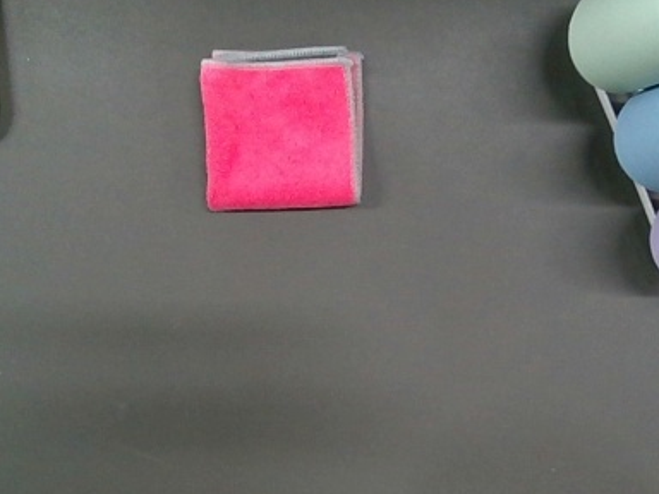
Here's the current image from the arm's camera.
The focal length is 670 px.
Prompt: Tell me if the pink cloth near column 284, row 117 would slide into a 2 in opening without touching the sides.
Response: nope

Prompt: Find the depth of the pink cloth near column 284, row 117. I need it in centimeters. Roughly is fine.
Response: Maybe 51 cm.

